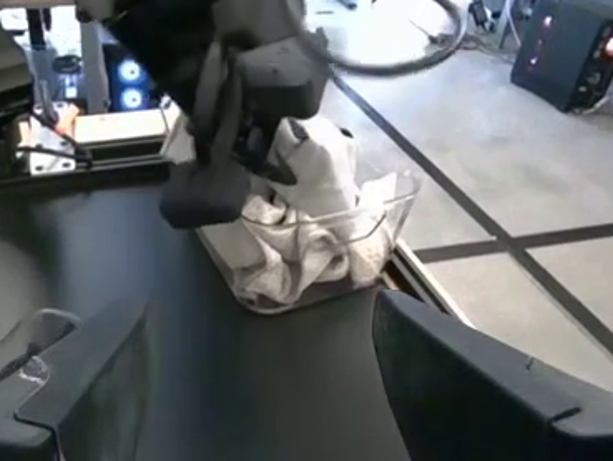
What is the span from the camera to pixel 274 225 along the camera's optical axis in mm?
442

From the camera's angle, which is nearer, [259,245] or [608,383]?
[259,245]

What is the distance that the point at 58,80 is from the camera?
2.191 meters

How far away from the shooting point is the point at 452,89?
10.542 ft

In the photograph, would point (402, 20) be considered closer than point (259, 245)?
No

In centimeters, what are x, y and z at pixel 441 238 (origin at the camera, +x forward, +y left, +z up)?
(203.3, -47.2, -2.9)

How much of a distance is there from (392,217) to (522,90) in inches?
123.02

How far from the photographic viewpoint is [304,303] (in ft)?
1.597

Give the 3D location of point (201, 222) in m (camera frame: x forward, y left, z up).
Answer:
(0.365, 0.072, 0.006)

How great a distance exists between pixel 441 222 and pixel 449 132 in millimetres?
789

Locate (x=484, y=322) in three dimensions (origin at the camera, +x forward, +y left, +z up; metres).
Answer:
(1.710, -0.521, -0.272)

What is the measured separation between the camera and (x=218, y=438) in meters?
0.371

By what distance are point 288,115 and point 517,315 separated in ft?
5.161

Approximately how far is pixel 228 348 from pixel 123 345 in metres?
0.369

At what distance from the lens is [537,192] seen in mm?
2368

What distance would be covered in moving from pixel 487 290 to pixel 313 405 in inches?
60.54

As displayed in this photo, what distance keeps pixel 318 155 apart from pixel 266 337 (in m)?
0.159

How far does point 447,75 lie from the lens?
3379 mm

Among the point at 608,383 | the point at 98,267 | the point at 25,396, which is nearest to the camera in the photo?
the point at 25,396

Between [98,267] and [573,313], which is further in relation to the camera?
[573,313]

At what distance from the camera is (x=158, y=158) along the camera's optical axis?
2.077 feet

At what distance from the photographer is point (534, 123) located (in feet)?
9.580

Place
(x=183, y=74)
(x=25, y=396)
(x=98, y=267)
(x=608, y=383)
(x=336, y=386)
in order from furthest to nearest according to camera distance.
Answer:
1. (x=608, y=383)
2. (x=98, y=267)
3. (x=336, y=386)
4. (x=183, y=74)
5. (x=25, y=396)
